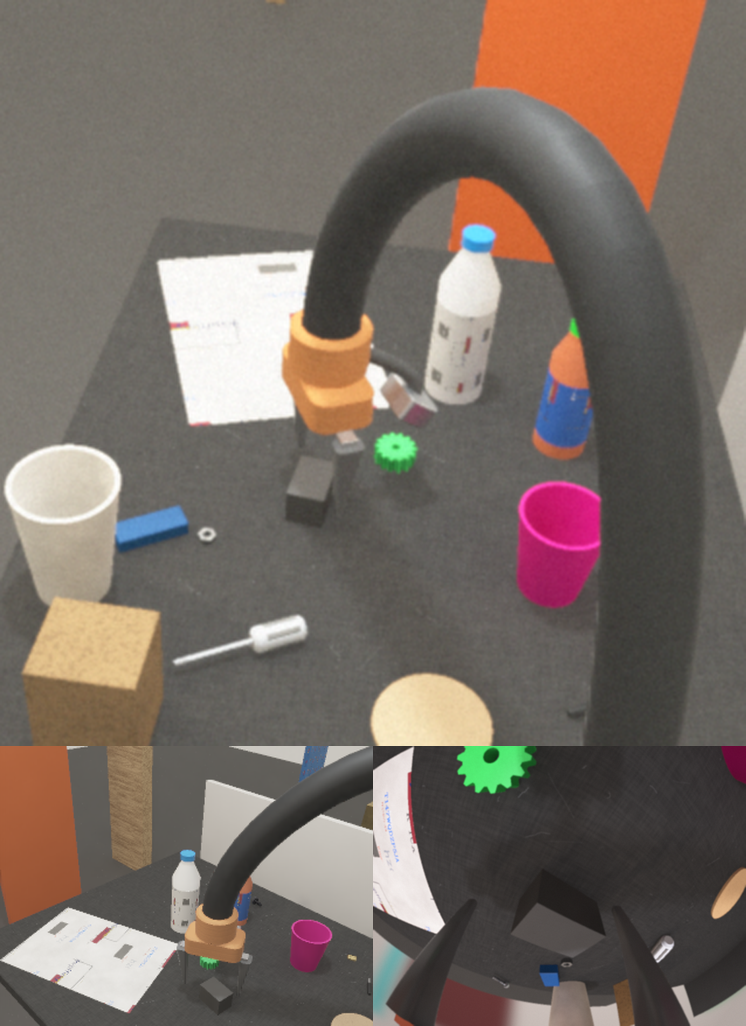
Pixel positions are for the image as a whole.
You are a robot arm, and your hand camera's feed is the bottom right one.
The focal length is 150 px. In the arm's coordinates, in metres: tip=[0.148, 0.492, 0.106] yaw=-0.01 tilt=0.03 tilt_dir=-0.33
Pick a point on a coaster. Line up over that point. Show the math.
Coaster: pixel (727, 893)
Where the gripper would land: (543, 888)
Offset right in the picture: about 0.237 m
Offset up in the picture: about 0.000 m
Picture right, in the arm's axes = (cos(yaw), sin(yaw)) = (cos(-0.01), sin(-0.01)) = (1.000, -0.010)
Picture up, in the arm's axes = (-sin(yaw), cos(yaw)) = (0.010, 1.000)
Move = offset right * picture right + offset up * picture up = 0.237 * (1.000, -0.010) + 0.000 * (0.010, 1.000) = (0.237, -0.002) m
Goal = tip + move = (0.148, 0.492) + (0.237, -0.002) = (0.385, 0.490) m
Distance to move = sqrt(0.237^2 + (-0.002)^2) = 0.237 m
Lined up before moving (within 0.02 m)? 0.237 >= 0.02, so no
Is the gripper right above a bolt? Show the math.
Bolt: pixel (505, 983)
Where the gripper would land: (543, 888)
Offset right in the picture: about -0.079 m
Offset up in the picture: about -0.213 m
Picture right, in the arm's axes = (cos(yaw), sin(yaw)) = (cos(-0.01), sin(-0.01)) = (1.000, -0.010)
Picture up, in the arm's axes = (-sin(yaw), cos(yaw)) = (0.010, 1.000)
Move = offset right * picture right + offset up * picture up = -0.079 * (1.000, -0.010) + (-0.213) * (0.010, 1.000) = (-0.081, -0.212) m
Goal = tip + move = (0.148, 0.492) + (-0.081, -0.212) = (0.067, 0.280) m
Distance to move = sqrt((-0.081)^2 + (-0.212)^2) = 0.227 m
Lined up (within 0.02 m)? 0.227 >= 0.02, so no
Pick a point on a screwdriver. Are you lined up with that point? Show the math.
Screwdriver: pixel (662, 947)
Where the gripper would land: (543, 888)
Offset right in the picture: about 0.141 m
Offset up in the picture: about -0.075 m
Picture right, in the arm's axes = (cos(yaw), sin(yaw)) = (cos(-0.01), sin(-0.01)) = (1.000, -0.010)
Picture up, in the arm's axes = (-sin(yaw), cos(yaw)) = (0.010, 1.000)
Move = offset right * picture right + offset up * picture up = 0.141 * (1.000, -0.010) + (-0.075) * (0.010, 1.000) = (0.140, -0.076) m
Goal = tip + move = (0.148, 0.492) + (0.140, -0.076) = (0.288, 0.416) m
Distance to move = sqrt(0.140^2 + (-0.076)^2) = 0.159 m
Lined up (within 0.02 m)? 0.159 >= 0.02, so no
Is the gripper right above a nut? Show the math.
Nut: pixel (566, 960)
Where the gripper would land: (543, 888)
Offset right in the picture: about 0.024 m
Offset up in the picture: about -0.106 m
Picture right, in the arm's axes = (cos(yaw), sin(yaw)) = (cos(-0.01), sin(-0.01)) = (1.000, -0.010)
Picture up, in the arm's axes = (-sin(yaw), cos(yaw)) = (0.010, 1.000)
Move = offset right * picture right + offset up * picture up = 0.024 * (1.000, -0.010) + (-0.106) * (0.010, 1.000) = (0.023, -0.106) m
Goal = tip + move = (0.148, 0.492) + (0.023, -0.106) = (0.171, 0.386) m
Distance to move = sqrt(0.023^2 + (-0.106)^2) = 0.108 m
Lined up (within 0.02 m)? 0.108 >= 0.02, so no
